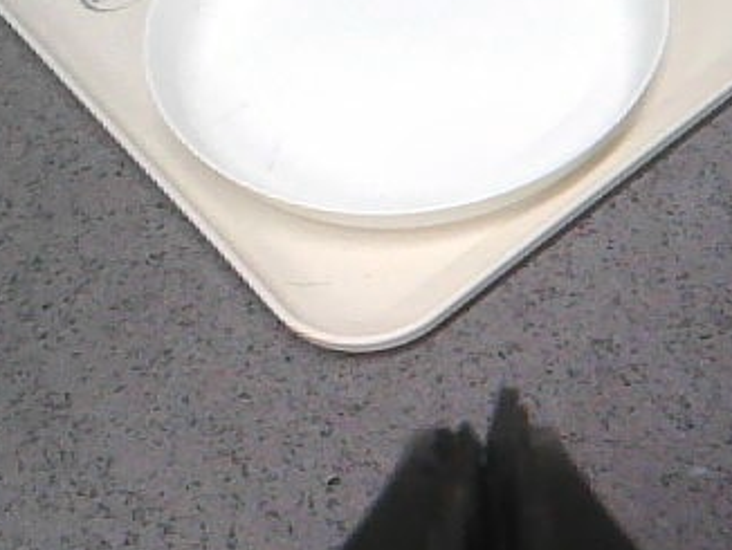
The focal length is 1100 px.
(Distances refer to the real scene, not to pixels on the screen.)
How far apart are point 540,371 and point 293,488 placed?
7.9cm

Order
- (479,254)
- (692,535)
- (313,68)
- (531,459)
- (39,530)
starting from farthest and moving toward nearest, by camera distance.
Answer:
(313,68) → (479,254) → (39,530) → (692,535) → (531,459)

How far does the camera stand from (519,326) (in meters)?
0.334

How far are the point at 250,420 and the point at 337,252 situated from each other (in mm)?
61

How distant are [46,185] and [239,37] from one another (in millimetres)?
87

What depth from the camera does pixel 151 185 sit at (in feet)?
1.271

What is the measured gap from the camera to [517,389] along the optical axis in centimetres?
32.2

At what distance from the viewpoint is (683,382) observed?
1.031ft

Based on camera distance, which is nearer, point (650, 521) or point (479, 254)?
point (650, 521)

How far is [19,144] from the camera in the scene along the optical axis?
1.338ft

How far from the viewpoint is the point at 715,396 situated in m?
0.310

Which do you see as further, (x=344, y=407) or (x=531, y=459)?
(x=344, y=407)

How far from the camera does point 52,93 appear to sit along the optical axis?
42.0 cm

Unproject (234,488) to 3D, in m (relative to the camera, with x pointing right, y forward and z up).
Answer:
(-0.037, 0.319, -0.060)

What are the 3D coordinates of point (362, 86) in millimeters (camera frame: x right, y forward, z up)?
(-1, 392, 67)

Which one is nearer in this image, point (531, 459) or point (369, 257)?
point (531, 459)

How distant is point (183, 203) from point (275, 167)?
0.110 feet

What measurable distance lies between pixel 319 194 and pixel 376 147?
26mm

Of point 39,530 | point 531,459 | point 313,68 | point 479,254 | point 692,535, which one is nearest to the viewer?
point 531,459

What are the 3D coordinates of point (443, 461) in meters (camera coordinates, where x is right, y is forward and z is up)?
(0.008, 0.110, -0.019)

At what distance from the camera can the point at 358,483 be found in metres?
0.314

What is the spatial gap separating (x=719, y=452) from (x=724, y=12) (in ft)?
0.565

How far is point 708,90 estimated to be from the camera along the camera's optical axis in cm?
36.8
